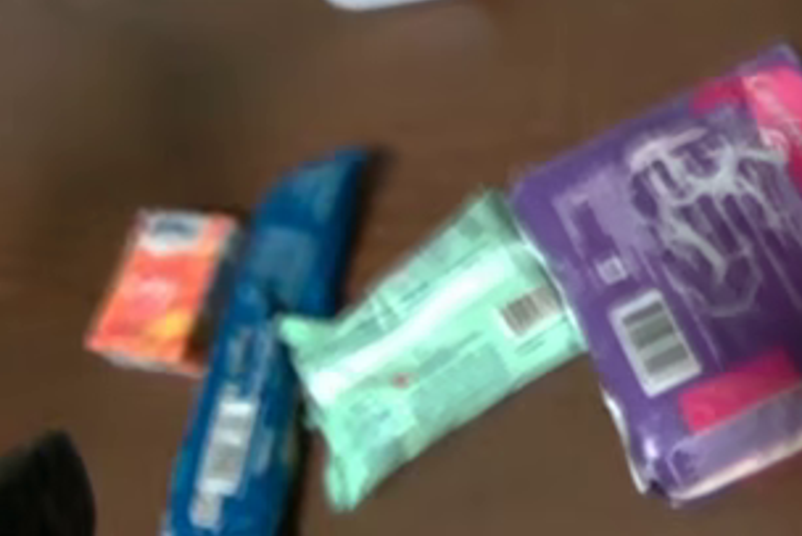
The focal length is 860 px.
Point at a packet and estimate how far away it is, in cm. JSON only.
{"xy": [460, 331], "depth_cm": 33.0}
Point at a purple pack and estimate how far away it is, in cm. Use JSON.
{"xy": [763, 278], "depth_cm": 27.4}
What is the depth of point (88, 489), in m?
0.095
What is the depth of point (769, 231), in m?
0.280
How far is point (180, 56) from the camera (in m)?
0.536
